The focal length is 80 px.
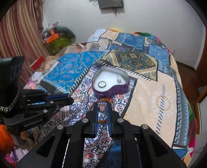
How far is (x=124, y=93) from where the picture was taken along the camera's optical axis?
0.205m

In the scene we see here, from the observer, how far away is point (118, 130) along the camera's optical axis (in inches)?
2.62

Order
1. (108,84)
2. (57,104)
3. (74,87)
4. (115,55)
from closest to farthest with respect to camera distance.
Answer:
(57,104) → (108,84) → (74,87) → (115,55)

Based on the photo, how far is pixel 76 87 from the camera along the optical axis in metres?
0.247

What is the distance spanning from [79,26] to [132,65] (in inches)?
63.17

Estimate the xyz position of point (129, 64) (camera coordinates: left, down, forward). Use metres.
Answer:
(-0.111, -0.081, 0.289)

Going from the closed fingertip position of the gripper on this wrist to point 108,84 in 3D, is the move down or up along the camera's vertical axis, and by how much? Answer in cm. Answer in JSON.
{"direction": "up", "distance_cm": 4.0}

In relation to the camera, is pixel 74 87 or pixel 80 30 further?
pixel 80 30

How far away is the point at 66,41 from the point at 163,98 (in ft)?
6.020

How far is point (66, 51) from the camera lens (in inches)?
39.78

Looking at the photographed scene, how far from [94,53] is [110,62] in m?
0.118

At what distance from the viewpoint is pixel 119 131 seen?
66 mm

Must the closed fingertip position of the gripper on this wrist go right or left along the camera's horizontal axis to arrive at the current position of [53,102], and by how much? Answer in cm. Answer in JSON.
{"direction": "left", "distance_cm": 8.4}

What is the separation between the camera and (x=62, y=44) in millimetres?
1333

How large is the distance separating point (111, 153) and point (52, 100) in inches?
5.73

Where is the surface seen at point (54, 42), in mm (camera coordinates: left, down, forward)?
(902, -832, 1199)

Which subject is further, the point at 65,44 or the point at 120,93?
the point at 65,44

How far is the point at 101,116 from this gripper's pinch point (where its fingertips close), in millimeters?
51

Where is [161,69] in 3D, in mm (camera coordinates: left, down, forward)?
(-258, -69, 265)

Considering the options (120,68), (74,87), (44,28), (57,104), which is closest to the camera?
(57,104)

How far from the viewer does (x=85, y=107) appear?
0.622 ft

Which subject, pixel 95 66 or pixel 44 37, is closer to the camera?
pixel 95 66

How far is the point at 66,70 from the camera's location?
0.300 m

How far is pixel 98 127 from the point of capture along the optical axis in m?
0.150

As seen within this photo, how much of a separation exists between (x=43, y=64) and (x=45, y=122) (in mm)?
993

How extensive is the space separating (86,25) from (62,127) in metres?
1.706

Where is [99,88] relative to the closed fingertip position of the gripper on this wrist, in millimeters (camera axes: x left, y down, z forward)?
(4, -28, 65)
